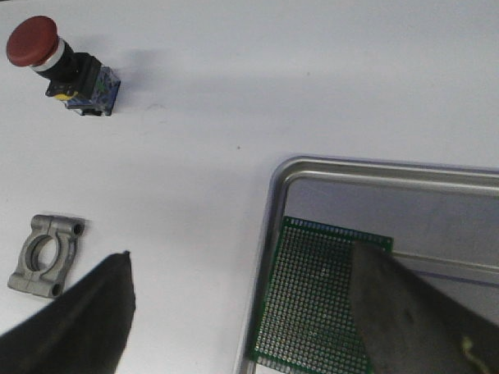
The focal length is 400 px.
Project the fingertip-to-circuit board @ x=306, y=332 vector onto the approach axis: how long is it? Roughly is fine.
Something like 7 cm.
Tell me how to nudge the arm so it's aiming right at the circuit board. Roughly is fine.
Just 3 cm right and 8 cm down.
